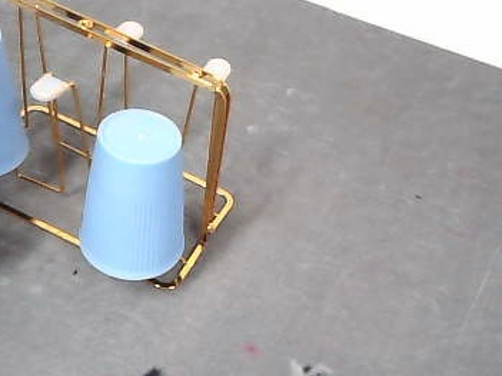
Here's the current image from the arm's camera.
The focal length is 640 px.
Question: For the pale blue ribbed plastic cup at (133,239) to end up at the cup rack at (32,0), does it shift right or left?
Answer: left

Question: In the image, is the pale blue ribbed plastic cup down or up with respect to the cup rack at (32,0)?
Answer: down

Question: Is the pale blue ribbed plastic cup narrow enough to fit between gripper fingers opened all the way to 0.03 meters? Return a boolean.
Answer: False

